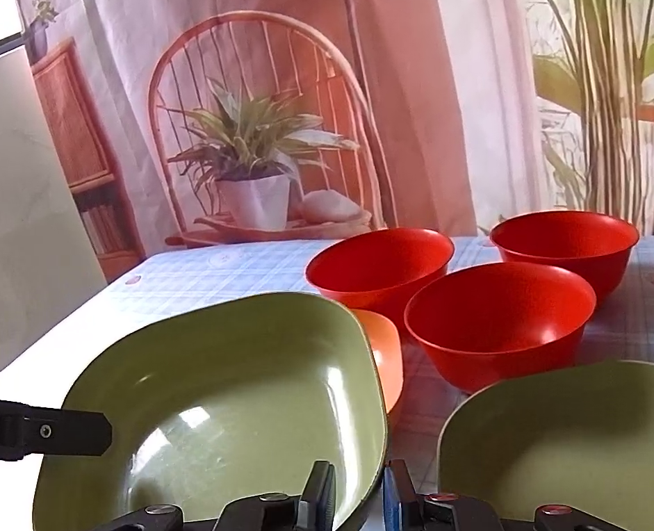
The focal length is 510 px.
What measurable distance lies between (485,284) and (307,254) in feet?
0.949

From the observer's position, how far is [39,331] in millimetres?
1192

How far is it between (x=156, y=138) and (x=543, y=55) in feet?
2.116

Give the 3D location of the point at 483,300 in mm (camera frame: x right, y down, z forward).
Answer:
(110, 23, 356)

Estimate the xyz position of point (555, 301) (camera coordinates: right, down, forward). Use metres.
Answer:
(0.153, 0.021, 0.325)

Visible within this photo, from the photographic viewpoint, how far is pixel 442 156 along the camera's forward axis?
25.13 inches

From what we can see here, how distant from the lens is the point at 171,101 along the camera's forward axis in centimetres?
81.3

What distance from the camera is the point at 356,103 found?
25.90 inches

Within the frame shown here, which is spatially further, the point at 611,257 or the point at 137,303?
the point at 137,303

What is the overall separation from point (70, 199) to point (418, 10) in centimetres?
88.5

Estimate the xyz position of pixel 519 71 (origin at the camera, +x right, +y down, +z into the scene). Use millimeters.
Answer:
(214, -228, 538)

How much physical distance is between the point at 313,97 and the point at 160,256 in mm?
322

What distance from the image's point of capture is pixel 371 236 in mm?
470

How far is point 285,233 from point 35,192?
2.473 ft

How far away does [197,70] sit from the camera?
757 millimetres

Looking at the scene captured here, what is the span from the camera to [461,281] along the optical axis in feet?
1.178

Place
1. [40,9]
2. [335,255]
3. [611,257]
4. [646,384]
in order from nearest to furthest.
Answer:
[646,384], [611,257], [335,255], [40,9]

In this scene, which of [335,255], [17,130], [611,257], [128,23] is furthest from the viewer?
[17,130]

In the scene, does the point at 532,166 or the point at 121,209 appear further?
the point at 121,209

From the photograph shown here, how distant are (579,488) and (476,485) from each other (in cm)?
5.3

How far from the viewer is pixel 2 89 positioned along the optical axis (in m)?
1.044

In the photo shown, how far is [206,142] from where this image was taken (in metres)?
0.812

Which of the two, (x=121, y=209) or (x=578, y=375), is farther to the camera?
(x=121, y=209)
